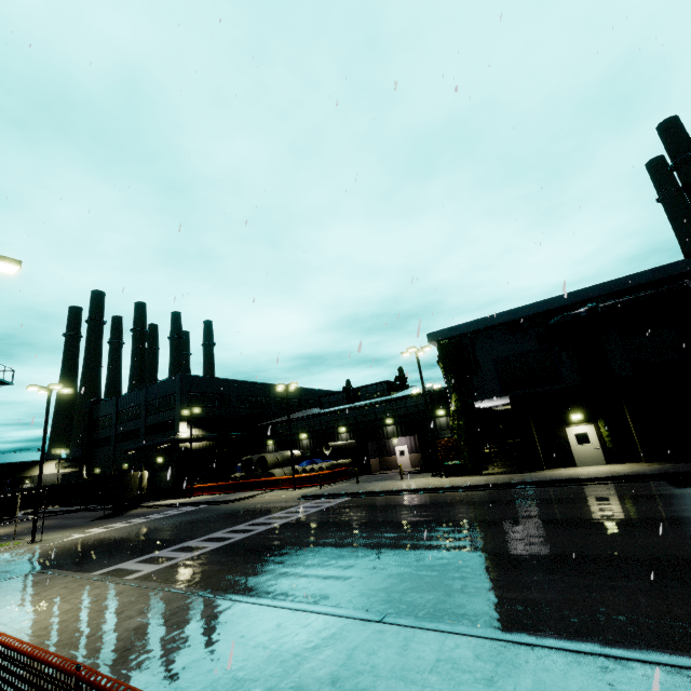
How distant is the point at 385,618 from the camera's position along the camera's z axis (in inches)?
241

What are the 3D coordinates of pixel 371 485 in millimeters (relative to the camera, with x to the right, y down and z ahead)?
(2043, 10800, 26688)

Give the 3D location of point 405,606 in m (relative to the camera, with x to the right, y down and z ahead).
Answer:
(1.23, 5.36, 7.11)

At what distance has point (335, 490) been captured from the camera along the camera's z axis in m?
26.5

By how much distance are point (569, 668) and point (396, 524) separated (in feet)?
34.4

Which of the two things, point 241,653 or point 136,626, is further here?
point 136,626

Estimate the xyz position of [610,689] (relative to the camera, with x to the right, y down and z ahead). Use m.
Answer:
(3.00, 3.89, 3.91)

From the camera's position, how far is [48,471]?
6750cm

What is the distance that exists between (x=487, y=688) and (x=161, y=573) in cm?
1160

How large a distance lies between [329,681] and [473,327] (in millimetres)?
23263

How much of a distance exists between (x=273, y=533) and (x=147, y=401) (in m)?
40.5

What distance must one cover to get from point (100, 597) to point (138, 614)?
8.40 feet

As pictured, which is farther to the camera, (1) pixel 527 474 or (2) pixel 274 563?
(1) pixel 527 474

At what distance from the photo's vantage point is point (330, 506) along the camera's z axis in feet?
68.4

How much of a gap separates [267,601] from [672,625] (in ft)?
23.6

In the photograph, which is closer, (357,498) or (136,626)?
(136,626)

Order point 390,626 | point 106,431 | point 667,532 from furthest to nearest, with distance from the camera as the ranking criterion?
1. point 106,431
2. point 667,532
3. point 390,626

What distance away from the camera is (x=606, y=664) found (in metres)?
4.30

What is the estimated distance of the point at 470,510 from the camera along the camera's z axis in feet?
49.1

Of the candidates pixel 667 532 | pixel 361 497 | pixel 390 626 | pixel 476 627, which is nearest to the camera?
pixel 476 627

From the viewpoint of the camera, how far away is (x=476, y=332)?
25.7m

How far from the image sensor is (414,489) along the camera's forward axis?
21703mm

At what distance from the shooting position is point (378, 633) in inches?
225
